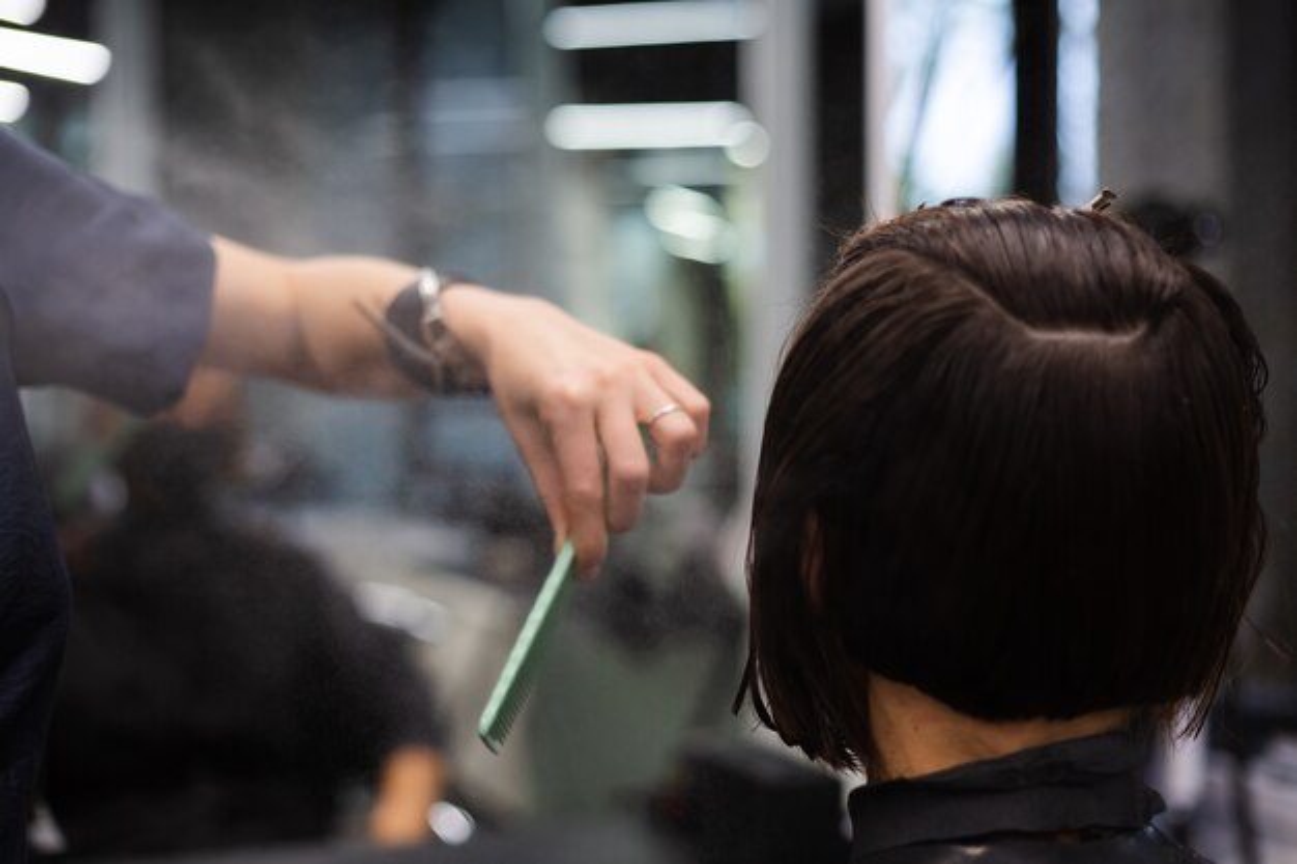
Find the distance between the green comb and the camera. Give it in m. About 1.063 m.
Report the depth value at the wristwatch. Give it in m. About 1.207 m.
